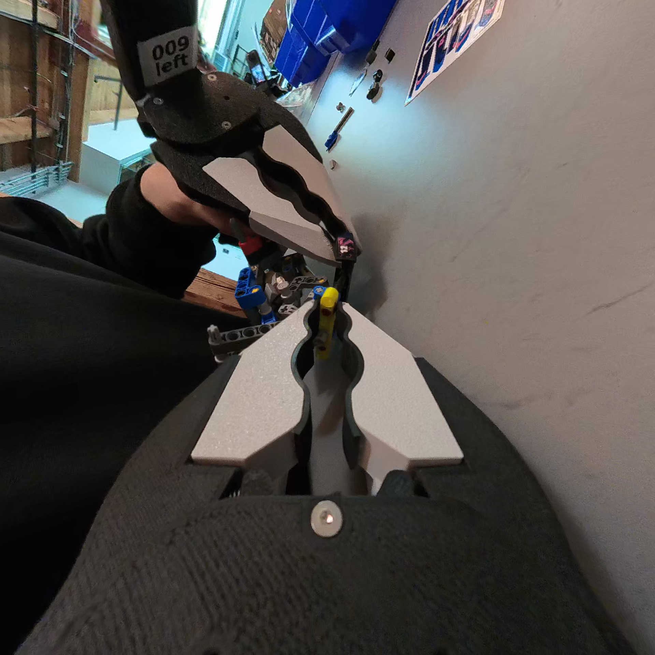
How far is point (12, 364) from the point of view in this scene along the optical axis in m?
0.166

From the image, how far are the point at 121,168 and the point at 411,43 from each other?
593.0cm

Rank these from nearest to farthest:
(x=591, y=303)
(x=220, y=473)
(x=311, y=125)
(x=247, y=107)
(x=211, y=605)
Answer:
(x=211, y=605), (x=220, y=473), (x=591, y=303), (x=247, y=107), (x=311, y=125)

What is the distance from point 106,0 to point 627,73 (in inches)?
8.62

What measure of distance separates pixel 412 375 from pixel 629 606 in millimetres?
67

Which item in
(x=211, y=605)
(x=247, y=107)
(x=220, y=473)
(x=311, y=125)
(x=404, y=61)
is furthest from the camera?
(x=311, y=125)

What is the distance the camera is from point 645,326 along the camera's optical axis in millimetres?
73

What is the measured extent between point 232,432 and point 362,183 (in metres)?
0.255

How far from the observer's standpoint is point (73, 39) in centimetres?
342.4

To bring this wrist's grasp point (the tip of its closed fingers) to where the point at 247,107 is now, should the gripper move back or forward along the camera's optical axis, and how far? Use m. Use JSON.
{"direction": "forward", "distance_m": 0.026}

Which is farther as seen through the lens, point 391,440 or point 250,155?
point 250,155

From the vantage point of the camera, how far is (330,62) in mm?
600

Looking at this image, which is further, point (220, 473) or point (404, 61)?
point (404, 61)

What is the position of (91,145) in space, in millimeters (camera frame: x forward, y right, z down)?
(4241, -3641, -2809)

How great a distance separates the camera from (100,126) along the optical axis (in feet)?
15.652

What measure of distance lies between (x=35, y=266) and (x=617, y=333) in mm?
358

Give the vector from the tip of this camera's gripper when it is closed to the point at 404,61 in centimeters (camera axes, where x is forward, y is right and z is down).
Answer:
(10.9, 7.3, -23.9)

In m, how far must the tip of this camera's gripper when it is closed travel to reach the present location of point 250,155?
0.124

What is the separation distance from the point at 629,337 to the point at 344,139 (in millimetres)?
367

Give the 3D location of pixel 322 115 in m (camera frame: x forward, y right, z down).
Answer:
(0.499, -0.010, -0.386)

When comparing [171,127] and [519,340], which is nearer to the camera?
[519,340]

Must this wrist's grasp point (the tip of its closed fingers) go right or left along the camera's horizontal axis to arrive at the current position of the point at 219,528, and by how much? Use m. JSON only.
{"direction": "left", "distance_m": 0.019}

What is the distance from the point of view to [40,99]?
362.2 cm

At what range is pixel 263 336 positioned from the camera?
10.3 cm

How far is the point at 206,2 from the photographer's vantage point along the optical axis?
422.9 centimetres

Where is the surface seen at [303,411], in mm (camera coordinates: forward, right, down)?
(75, -6, 23)

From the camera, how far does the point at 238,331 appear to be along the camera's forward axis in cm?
13.9
